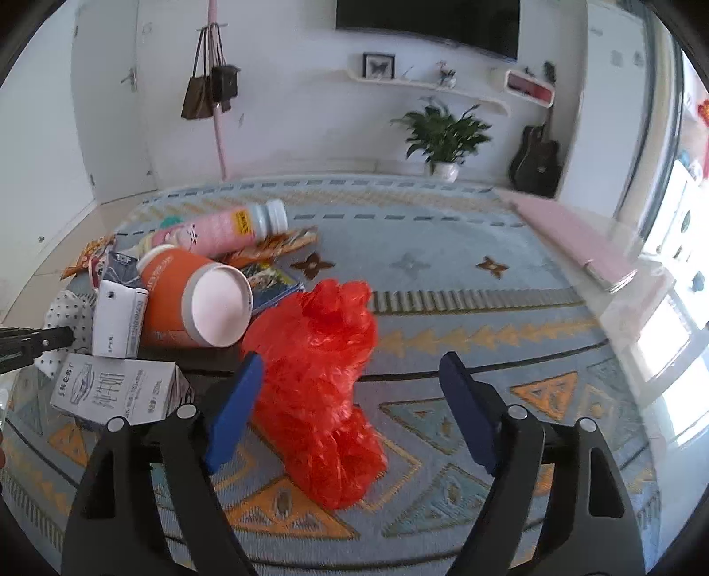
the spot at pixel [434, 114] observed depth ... 113 centimeters.
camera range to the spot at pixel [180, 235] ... 24 centimeters.
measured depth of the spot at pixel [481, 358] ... 20 centimeters.
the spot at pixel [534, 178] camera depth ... 146 centimeters.
